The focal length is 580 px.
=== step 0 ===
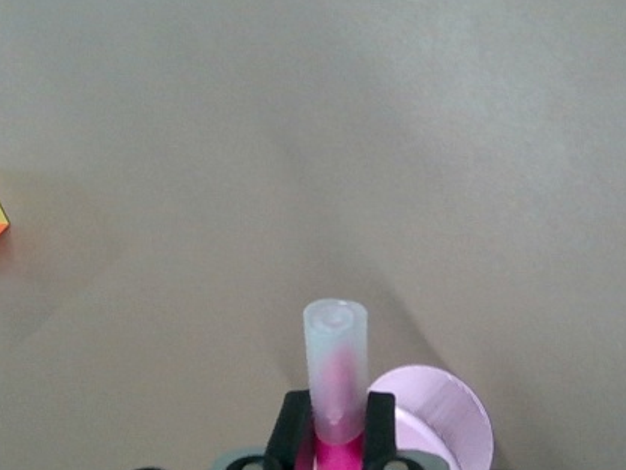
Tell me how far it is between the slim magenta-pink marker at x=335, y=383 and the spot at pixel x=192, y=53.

Roughly 31.0 cm.

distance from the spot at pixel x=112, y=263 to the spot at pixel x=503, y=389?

That's roughly 27.8 cm.

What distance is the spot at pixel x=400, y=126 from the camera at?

Depth: 33.5 cm.

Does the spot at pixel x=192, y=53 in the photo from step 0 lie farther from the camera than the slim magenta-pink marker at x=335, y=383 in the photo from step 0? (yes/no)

Yes

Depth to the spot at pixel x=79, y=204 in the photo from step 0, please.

The camera is 44.1 cm from the spot at pixel x=79, y=204 in the photo from step 0.

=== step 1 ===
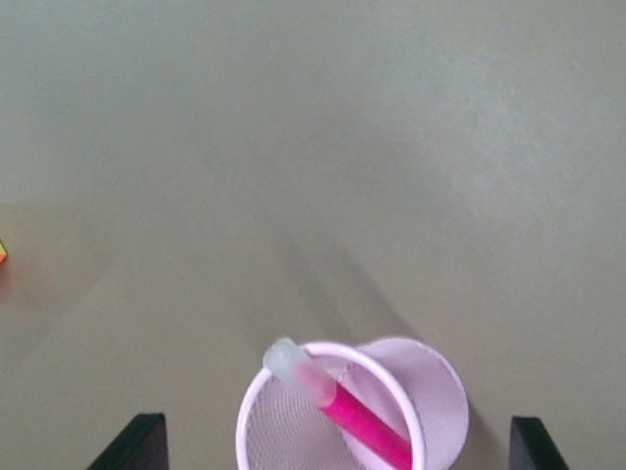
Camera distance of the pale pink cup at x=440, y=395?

It's roughly 29.5 cm from the lens.

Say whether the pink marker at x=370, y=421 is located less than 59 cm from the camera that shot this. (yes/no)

Yes

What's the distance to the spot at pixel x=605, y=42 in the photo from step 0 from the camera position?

It's 28.6 cm away.

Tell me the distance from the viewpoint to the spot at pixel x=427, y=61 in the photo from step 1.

I'd estimate 33.8 cm.

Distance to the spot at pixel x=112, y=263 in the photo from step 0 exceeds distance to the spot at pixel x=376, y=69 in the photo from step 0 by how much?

The spot at pixel x=112, y=263 in the photo from step 0 is farther by 8.4 cm.

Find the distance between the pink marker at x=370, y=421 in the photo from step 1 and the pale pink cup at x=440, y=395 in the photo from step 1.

Around 4.4 cm.

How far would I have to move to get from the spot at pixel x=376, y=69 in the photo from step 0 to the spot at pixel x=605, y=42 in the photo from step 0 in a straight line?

About 12.7 cm.

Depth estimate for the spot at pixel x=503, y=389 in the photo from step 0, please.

Close to 30.6 cm.

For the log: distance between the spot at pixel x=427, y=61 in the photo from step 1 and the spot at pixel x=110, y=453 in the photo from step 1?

Close to 27.8 cm.

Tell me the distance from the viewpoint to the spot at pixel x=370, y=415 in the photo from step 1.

I'd say 27.6 cm.

